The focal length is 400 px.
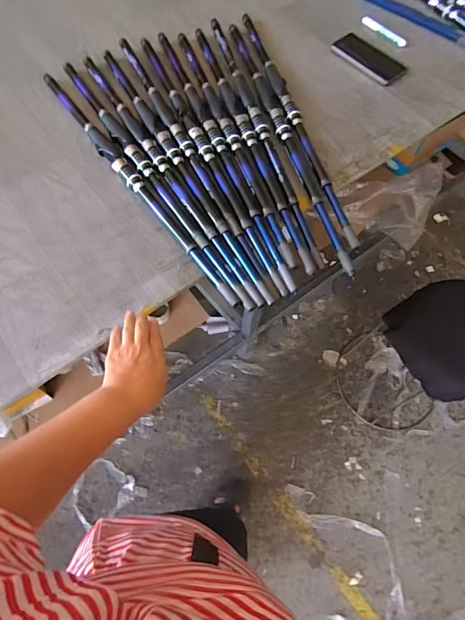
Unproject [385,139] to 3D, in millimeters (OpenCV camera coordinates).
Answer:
(293, -327, 791)

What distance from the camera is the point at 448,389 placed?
94.0cm

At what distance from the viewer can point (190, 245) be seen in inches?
25.22

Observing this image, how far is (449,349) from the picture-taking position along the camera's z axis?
3.208 ft

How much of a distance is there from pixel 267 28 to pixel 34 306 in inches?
30.90

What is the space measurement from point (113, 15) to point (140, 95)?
0.28m

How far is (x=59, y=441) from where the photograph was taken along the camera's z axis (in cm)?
37.9

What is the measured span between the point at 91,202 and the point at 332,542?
1.12 m

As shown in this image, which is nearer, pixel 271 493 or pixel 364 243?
pixel 271 493

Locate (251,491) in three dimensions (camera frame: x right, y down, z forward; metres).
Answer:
(0.055, 0.551, 1.212)

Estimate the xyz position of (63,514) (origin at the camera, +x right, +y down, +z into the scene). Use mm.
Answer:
(-495, 599, 1142)

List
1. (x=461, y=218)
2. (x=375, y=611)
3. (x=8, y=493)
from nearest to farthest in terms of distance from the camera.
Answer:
(x=8, y=493)
(x=375, y=611)
(x=461, y=218)

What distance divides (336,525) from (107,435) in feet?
3.34

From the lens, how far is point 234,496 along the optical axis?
1.20 meters

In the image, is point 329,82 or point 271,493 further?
point 271,493

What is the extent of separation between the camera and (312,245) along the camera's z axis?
0.66 m

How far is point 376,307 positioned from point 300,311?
0.29 meters

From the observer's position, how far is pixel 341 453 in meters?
1.28

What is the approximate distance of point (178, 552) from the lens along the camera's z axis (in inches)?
17.61

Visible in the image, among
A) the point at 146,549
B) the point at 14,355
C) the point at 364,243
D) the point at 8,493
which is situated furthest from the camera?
the point at 364,243

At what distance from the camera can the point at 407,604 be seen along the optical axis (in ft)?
3.64

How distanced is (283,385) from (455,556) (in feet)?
2.25

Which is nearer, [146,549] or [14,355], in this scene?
[146,549]
